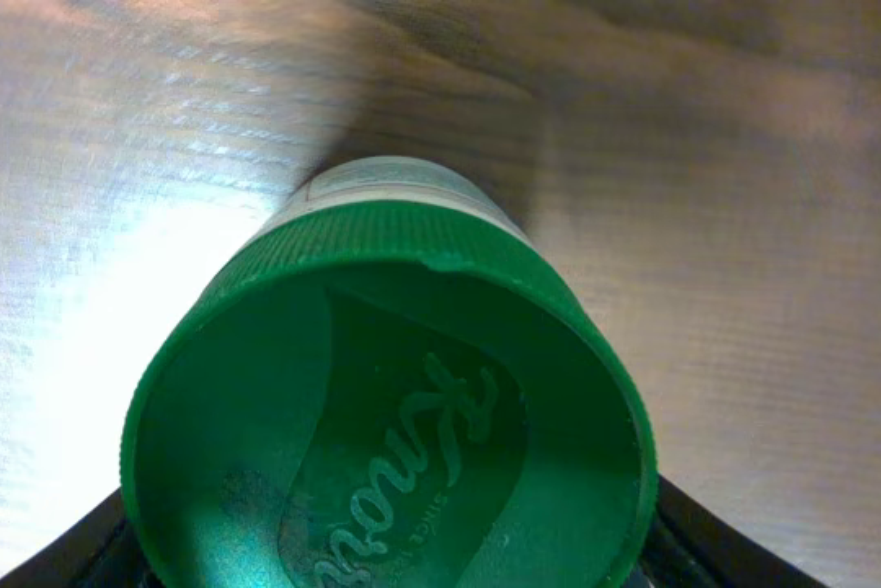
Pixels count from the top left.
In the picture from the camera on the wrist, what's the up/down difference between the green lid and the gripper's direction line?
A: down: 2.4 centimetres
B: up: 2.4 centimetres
B
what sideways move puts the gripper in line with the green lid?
Right: 0.3 centimetres
